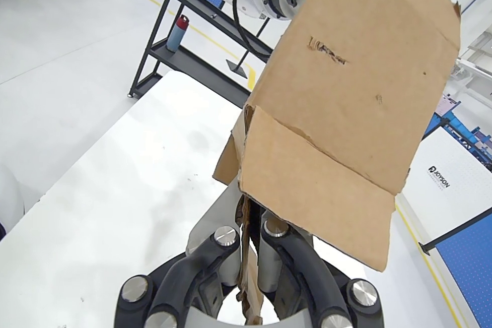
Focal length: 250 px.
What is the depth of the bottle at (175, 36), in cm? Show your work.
Physical span ≈ 21.2 cm
Opposite edges: (169, 50), (186, 16)
Span in pixels = √((186 - 169)² + (50 - 16)²) = 38 px
Depth = focal length · physical span / span in pixels = 250 · 21.2 / 38 = 139.5 cm
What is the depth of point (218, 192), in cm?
43.7
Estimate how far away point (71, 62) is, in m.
1.21
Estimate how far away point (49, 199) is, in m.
0.27
